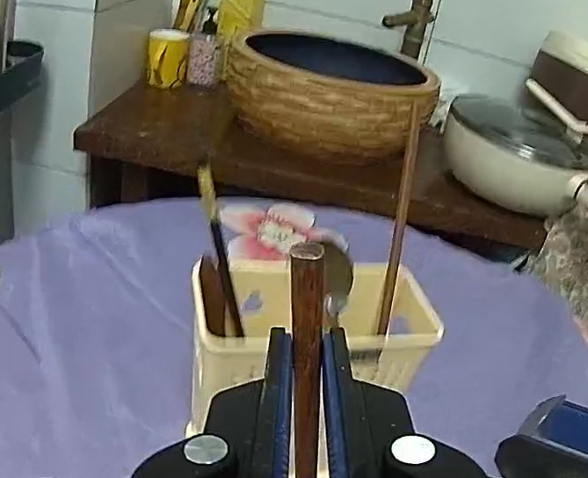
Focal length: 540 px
Looking through the camera, point (557, 28) is about 106 centimetres away.
Point (483, 225) sits 82 centimetres from the camera.
Looking through the camera, point (459, 408) is about 46 centimetres away.
Of the two, point (562, 359) and point (219, 298), the one nearest the camera is point (219, 298).
In this photo, of point (465, 46) and point (198, 121), the one closer to the camera is point (198, 121).
Measured in 3D, the distance from point (459, 408) to point (483, 225) is 42 centimetres.
The straight-line distance between point (562, 359) and point (219, 298) is 40 centimetres.
